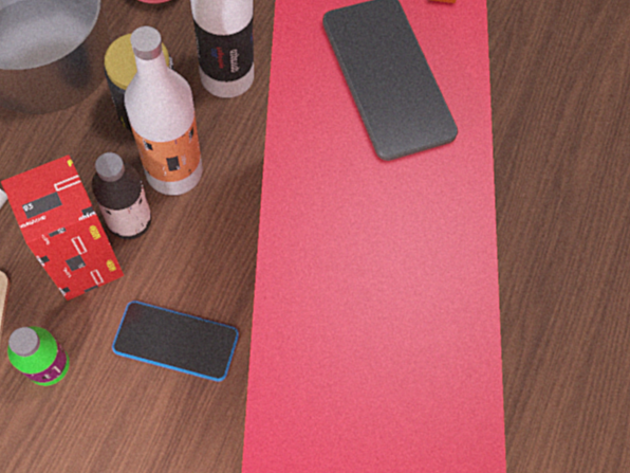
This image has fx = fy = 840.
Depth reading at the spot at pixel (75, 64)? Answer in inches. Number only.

43.1

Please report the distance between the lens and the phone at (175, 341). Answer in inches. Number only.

41.3

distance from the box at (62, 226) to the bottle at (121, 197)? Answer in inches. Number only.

4.5

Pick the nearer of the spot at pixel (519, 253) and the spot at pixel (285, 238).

spot at pixel (285, 238)

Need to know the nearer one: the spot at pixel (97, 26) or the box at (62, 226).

box at (62, 226)

